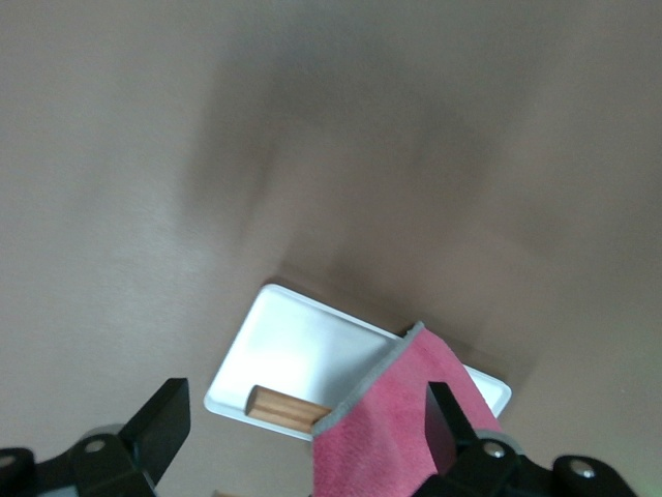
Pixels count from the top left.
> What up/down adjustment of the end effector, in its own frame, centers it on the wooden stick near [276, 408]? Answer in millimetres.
61 mm down
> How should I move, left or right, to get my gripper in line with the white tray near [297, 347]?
left
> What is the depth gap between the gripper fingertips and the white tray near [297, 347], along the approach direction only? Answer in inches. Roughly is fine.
5 in
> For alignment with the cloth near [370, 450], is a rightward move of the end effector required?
yes
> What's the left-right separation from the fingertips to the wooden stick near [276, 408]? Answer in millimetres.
31 mm to the left
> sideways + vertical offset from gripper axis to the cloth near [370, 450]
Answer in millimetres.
29 mm to the right, 41 mm down
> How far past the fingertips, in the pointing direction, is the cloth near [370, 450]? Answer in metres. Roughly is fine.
0.03 m
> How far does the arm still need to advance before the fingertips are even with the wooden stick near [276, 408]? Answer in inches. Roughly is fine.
5 in
